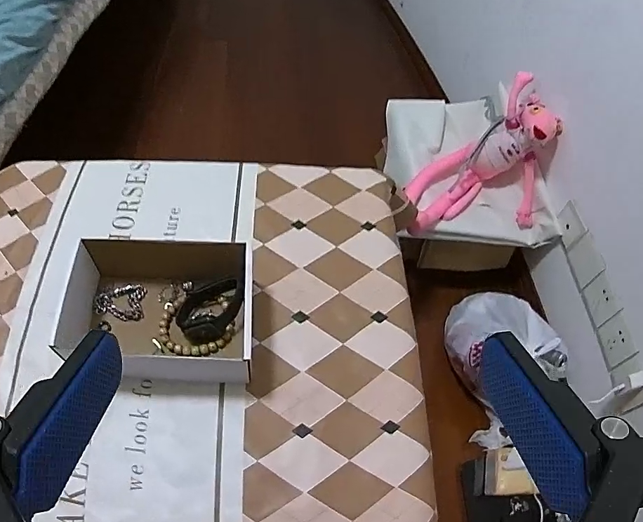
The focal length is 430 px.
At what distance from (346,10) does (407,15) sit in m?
0.375

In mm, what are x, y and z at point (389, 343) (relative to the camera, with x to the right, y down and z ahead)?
(70, 86, 439)

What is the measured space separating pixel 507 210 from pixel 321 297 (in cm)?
61.9

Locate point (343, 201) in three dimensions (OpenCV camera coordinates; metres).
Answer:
(0.028, -0.075, 0.538)

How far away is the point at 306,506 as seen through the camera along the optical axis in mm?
342

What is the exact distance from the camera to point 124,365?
349 millimetres

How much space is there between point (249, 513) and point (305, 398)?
0.403 ft

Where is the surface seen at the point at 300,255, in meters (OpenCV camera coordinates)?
(-0.023, -0.007, 0.488)

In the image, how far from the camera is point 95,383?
0.302ft

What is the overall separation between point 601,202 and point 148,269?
30.25 inches

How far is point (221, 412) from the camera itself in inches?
14.99

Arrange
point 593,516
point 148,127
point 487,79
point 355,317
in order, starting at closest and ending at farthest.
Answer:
point 593,516 → point 355,317 → point 487,79 → point 148,127

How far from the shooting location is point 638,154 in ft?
1.899

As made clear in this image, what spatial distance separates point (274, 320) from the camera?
1.443ft

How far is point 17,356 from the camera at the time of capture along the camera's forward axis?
0.370 m

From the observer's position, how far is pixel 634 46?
528 mm

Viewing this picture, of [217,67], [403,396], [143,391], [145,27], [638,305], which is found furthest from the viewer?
[145,27]

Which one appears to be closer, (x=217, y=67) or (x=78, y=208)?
(x=78, y=208)

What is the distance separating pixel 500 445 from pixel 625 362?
299 millimetres

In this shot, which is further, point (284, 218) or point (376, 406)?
point (284, 218)

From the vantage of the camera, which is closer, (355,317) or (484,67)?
(355,317)

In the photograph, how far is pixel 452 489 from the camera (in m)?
0.751

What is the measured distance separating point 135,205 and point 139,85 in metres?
1.051
